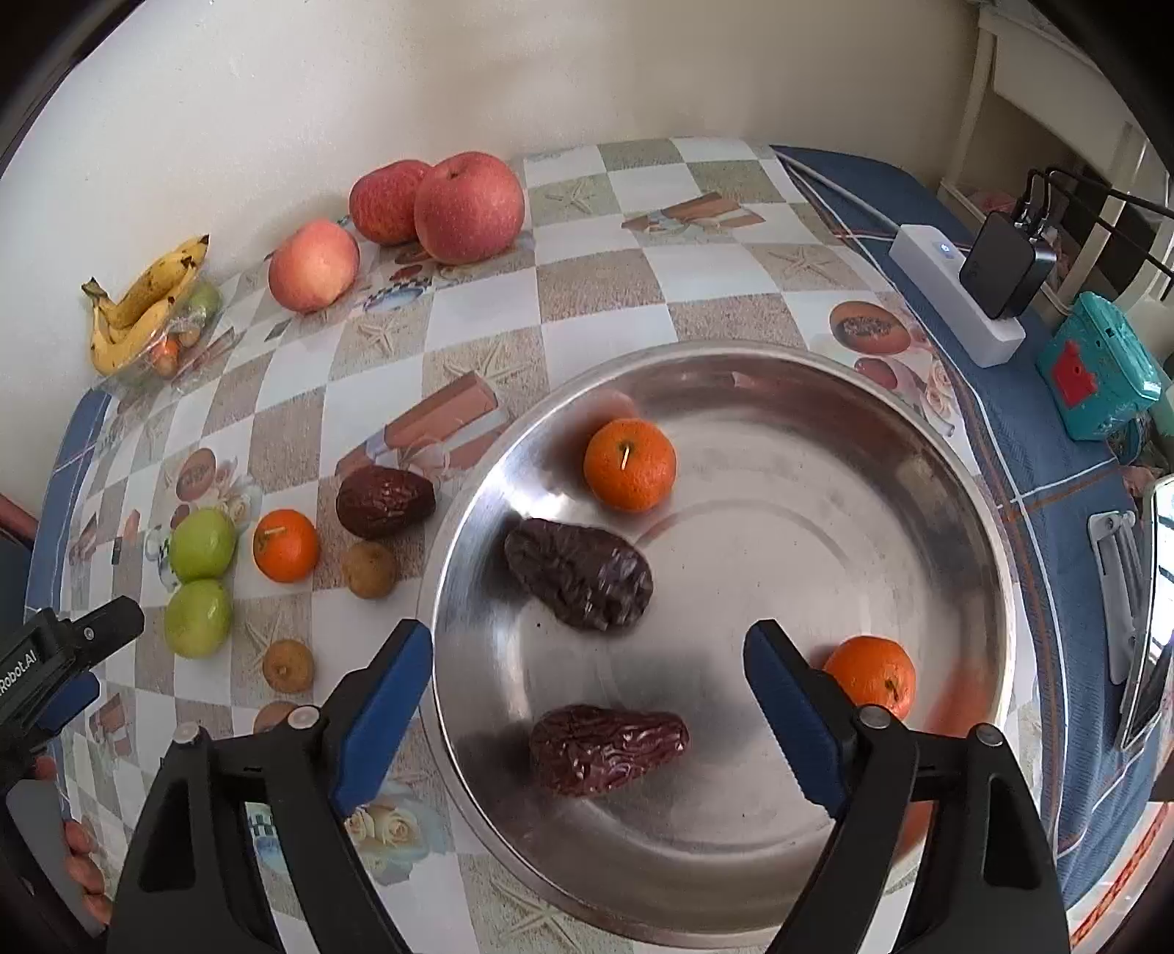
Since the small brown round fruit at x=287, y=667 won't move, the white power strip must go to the left in the image to meet it.
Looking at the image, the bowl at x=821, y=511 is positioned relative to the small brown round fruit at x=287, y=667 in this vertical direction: up.
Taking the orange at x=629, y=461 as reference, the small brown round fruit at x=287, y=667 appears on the left side in the photo.
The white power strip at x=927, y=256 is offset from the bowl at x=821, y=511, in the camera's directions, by 13 centimeters to the right, 17 centimeters up and 3 centimeters forward.
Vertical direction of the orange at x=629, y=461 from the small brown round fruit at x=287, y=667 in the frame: up
